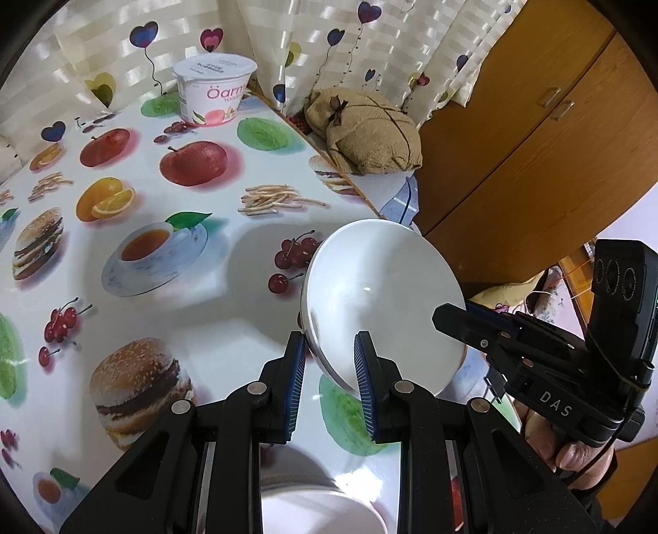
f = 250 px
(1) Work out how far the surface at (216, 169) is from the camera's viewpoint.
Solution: About 24.8 cm
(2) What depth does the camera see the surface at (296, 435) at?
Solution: About 16.6 cm
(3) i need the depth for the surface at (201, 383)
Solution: About 15.9 cm
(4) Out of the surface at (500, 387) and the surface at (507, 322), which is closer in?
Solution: The surface at (507, 322)
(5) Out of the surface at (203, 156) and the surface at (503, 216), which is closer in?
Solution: The surface at (203, 156)
